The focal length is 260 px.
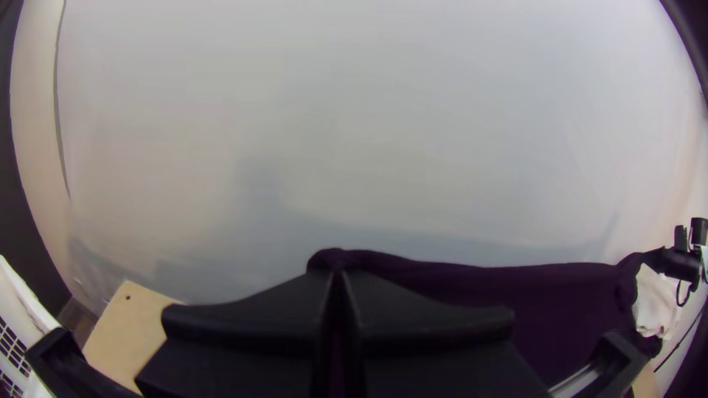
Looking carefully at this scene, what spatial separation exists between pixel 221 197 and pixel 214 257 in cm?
12.3

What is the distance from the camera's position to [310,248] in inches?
14.71

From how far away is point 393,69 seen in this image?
0.253m

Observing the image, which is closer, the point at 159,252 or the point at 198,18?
the point at 198,18

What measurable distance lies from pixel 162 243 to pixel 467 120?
1.746ft

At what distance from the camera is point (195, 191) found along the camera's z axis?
33.8 centimetres

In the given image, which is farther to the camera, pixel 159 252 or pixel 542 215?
pixel 159 252

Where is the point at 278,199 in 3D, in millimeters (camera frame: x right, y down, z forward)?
(-77, -6, 338)

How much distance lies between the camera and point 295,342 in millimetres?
38

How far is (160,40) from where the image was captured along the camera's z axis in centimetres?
22.9

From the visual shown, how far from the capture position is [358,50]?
0.803 ft

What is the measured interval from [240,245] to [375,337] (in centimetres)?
37.7

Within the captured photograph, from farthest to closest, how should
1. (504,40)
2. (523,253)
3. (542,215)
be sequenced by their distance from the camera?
1. (523,253)
2. (542,215)
3. (504,40)

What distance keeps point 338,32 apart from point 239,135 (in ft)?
0.568

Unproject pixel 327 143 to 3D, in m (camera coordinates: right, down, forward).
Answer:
(-0.010, -0.073, 0.299)

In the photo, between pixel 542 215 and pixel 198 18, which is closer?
pixel 198 18

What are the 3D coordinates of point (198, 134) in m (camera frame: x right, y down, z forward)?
(-0.183, -0.093, 0.297)

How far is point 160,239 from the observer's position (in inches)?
15.25

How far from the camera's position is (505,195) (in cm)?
32.0

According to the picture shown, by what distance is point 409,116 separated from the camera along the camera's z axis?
0.279m

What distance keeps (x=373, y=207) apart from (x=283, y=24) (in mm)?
258

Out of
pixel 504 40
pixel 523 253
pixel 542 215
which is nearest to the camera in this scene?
pixel 504 40

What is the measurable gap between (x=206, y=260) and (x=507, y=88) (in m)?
0.534
